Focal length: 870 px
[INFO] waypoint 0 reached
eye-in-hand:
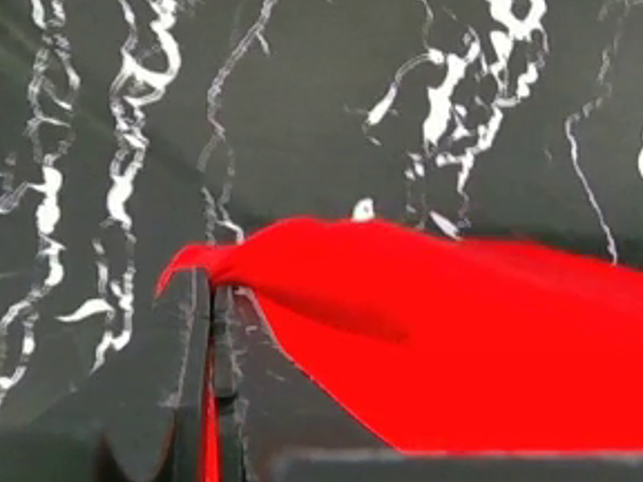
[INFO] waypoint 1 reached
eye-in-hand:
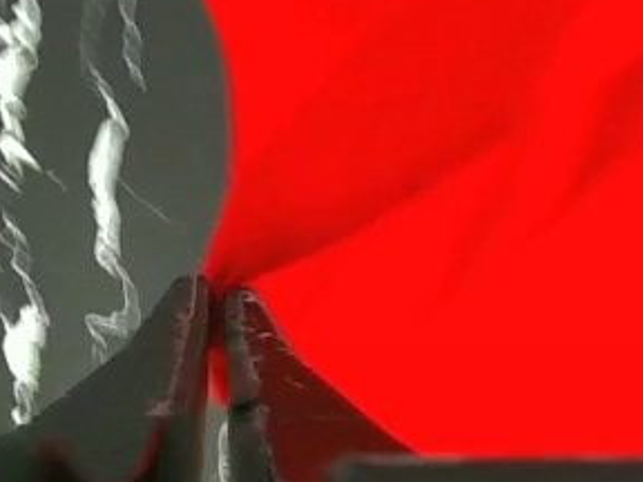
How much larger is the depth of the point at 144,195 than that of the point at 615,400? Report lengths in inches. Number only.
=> 1.5
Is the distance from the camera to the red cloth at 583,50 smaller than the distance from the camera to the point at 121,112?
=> yes
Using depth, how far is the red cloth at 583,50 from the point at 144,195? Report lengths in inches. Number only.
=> 5.5
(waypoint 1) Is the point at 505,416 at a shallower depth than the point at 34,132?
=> yes
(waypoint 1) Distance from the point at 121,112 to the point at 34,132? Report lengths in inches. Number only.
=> 1.4
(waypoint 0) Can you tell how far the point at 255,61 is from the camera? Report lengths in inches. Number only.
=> 14.8
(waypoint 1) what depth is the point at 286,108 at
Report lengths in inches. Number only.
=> 10.1
